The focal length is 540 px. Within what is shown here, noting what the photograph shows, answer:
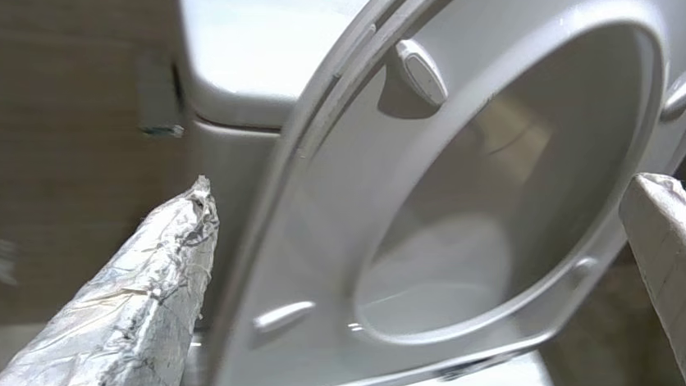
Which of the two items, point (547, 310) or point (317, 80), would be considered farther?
point (547, 310)

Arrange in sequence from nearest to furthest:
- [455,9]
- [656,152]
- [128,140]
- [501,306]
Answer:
[455,9]
[656,152]
[501,306]
[128,140]

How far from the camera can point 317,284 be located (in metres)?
0.383

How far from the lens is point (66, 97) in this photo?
2.000 feet

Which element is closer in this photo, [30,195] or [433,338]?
[433,338]

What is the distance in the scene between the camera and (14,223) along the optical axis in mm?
731

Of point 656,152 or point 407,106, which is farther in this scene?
point 656,152

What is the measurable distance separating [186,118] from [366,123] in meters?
0.117

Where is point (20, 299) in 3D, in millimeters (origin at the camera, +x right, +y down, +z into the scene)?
(-504, 168, 853)

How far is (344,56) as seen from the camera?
0.276m

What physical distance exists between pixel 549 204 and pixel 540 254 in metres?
0.066

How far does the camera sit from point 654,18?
1.058ft

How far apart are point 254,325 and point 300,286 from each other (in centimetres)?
5.1

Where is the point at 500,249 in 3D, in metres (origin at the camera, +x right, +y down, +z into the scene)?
(0.148, 0.053, 0.493)

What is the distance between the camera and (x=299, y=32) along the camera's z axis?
388 mm

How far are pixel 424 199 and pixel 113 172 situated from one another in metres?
0.476

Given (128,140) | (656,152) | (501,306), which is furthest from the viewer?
(128,140)

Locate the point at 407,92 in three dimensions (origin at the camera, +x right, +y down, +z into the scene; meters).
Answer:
(0.036, -0.055, 0.294)

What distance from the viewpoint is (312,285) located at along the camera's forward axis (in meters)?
0.381

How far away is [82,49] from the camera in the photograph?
568 mm

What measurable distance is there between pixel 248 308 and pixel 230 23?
0.648 ft

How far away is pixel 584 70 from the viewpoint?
34.5 centimetres

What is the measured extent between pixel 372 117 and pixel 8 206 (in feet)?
1.981
